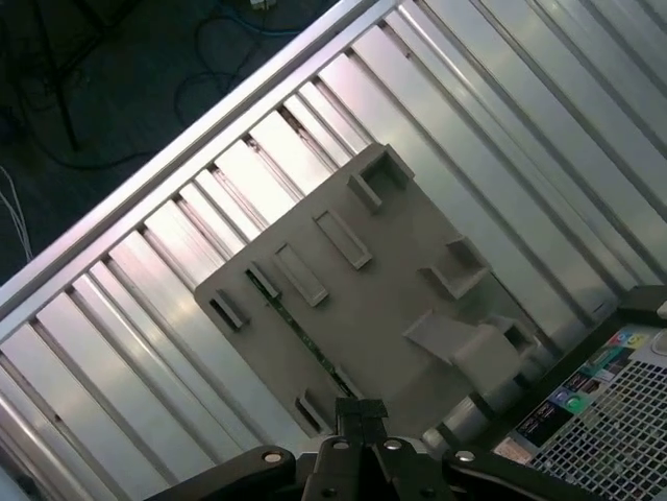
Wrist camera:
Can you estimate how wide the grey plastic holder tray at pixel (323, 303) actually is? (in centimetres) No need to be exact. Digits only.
20
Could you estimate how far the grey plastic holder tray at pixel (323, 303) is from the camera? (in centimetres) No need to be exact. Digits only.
35
